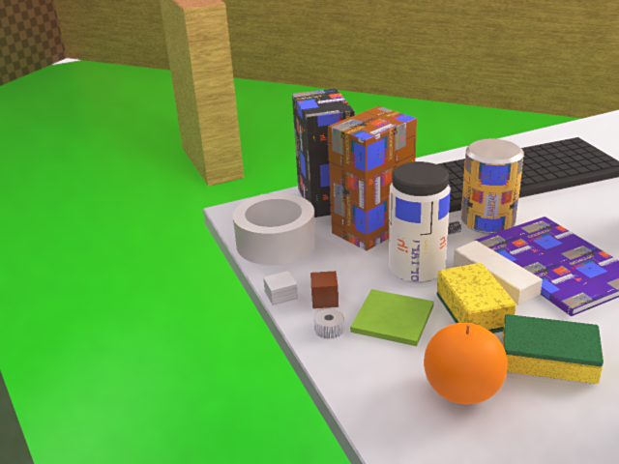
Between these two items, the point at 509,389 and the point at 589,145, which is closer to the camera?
the point at 509,389

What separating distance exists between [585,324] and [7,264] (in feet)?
8.067

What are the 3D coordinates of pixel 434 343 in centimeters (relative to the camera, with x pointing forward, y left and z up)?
(67.1, -11.9, -10.6)

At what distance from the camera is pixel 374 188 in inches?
35.20

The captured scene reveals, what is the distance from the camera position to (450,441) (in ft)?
2.121

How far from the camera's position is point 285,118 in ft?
12.707

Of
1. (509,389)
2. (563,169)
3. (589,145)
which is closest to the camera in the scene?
(509,389)

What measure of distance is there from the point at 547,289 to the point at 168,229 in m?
2.237

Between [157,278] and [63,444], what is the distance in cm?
78.8

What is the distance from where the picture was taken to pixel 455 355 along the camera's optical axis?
25.57 inches

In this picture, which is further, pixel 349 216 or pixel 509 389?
pixel 349 216

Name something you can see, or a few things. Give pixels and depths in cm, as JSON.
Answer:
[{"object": "can", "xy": [491, 185], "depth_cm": 91.1}]

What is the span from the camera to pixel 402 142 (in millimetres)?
899

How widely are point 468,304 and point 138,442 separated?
1.398m

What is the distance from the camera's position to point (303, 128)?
970mm

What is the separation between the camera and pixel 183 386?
2087 millimetres

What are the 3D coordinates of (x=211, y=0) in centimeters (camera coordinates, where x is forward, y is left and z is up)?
(289.5, 40.3, 95.1)

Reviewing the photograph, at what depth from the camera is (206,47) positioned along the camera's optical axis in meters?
2.905
